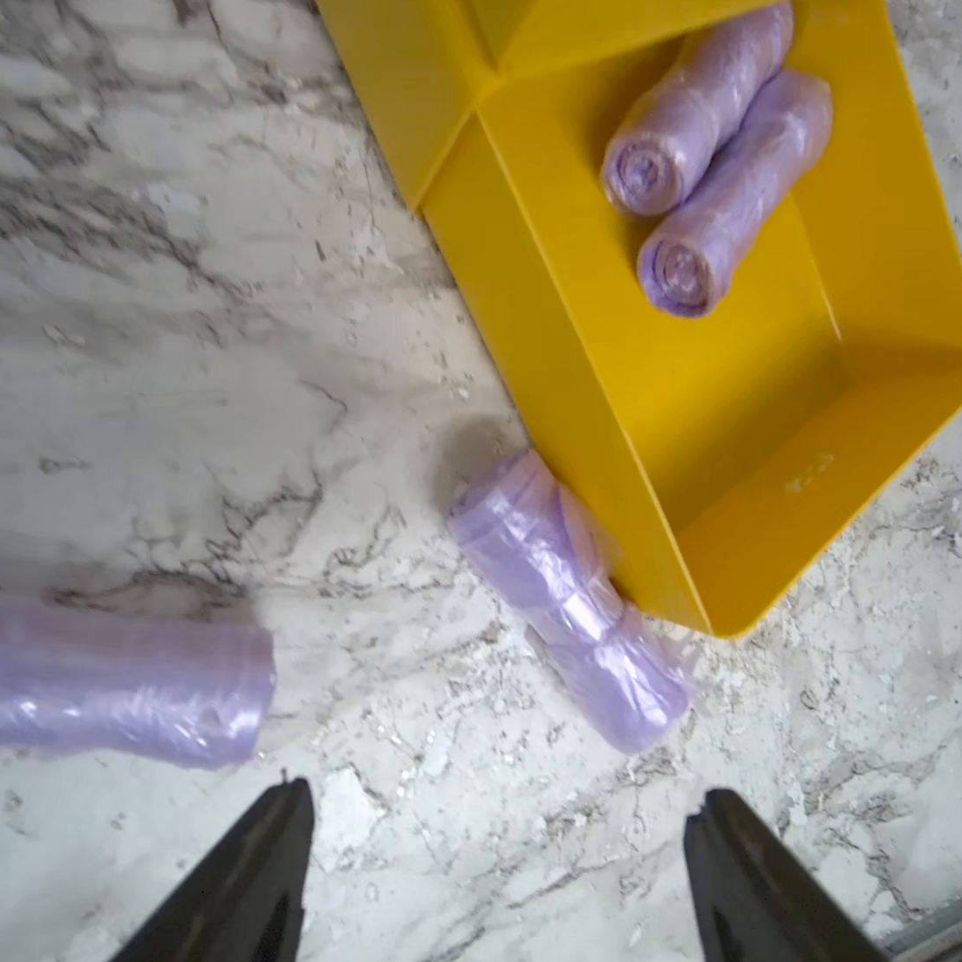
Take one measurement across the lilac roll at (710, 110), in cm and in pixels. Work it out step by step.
Physical size ≈ 3.4 cm
Edges: (664, 76), (737, 130)
Size in the image = √((737 − 664)² + (130 − 76)²) = 91 px
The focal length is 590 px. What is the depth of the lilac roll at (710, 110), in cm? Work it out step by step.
Distance from the camera = focal length × physical size / size in the image = 590 × 3.4 / 91 = 22.0 cm
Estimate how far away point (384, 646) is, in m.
0.200
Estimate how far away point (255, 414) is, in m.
0.185
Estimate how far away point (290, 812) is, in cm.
8.9
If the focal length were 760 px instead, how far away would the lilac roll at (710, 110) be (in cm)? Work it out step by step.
Distance from the camera = focal length × physical size / size in the image = 760 × 3.4 / 91 = 28.4 cm
